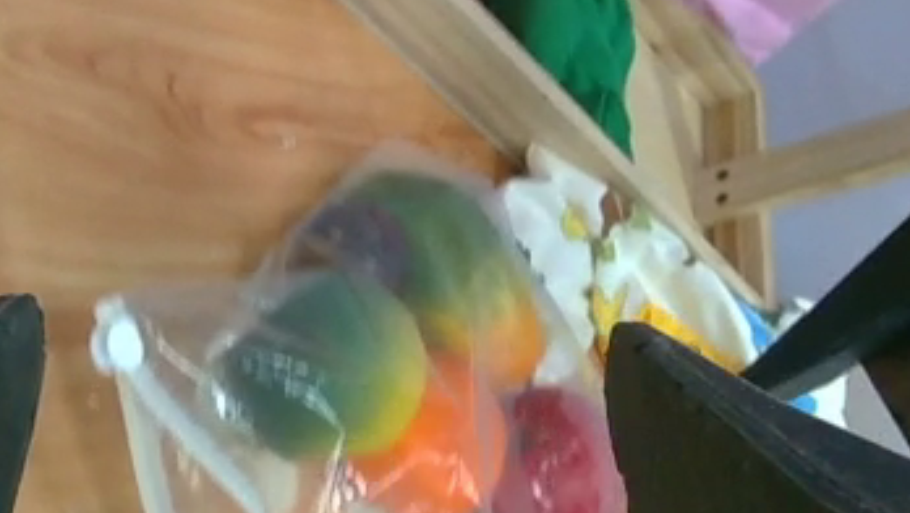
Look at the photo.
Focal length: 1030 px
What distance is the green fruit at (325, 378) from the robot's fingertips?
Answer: About 227 mm.
